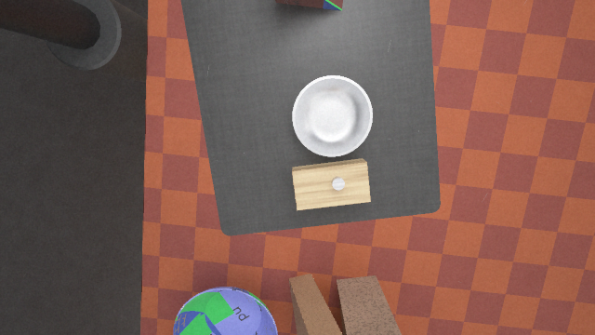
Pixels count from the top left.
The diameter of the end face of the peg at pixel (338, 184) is 1.4 cm.
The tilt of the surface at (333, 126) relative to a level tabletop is 0°.
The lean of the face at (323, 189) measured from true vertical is 90°.
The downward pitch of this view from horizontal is 80°.
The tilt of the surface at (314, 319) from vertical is 0°.
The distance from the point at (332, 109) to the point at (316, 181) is 8.8 cm.
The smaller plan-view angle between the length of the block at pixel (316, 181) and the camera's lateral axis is 7°.
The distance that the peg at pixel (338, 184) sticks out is 1.0 cm.
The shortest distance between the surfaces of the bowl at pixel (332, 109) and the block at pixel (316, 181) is 1.0 cm.
